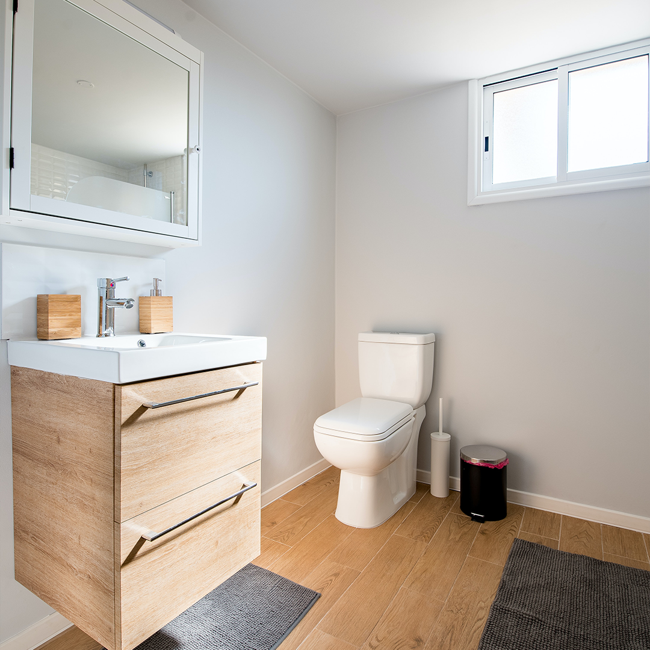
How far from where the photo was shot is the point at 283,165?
7.66 ft

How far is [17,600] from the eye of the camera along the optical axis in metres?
1.30

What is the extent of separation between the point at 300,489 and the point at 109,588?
1485mm

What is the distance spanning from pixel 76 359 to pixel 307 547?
1.29 meters

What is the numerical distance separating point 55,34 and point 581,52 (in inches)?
86.1

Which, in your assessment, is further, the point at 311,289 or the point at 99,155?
the point at 311,289

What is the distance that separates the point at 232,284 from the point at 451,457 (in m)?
1.54

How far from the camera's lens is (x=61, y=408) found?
1.11 meters

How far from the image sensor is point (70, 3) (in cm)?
121

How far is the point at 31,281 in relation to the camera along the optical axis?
1294 mm

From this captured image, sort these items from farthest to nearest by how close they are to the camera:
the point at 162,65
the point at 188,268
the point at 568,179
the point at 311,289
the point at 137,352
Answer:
the point at 311,289 → the point at 568,179 → the point at 188,268 → the point at 162,65 → the point at 137,352

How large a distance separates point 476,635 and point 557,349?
4.41ft

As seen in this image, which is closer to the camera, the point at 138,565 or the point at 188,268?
the point at 138,565

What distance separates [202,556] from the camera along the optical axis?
1.20 metres

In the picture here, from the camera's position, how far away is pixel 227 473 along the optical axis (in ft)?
4.16

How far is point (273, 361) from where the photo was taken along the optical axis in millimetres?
2283

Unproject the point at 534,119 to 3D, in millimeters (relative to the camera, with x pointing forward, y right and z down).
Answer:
(2262, 1088, -1069)

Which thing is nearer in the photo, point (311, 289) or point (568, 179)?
point (568, 179)

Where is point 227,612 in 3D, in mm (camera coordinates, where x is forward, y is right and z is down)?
(1454, -327, 961)

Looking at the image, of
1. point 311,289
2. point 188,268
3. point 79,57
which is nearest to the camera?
point 79,57

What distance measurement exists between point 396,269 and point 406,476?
1163 millimetres

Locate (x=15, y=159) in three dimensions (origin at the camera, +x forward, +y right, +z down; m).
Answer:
(1.10, -0.78, -0.42)

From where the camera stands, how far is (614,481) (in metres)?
2.04
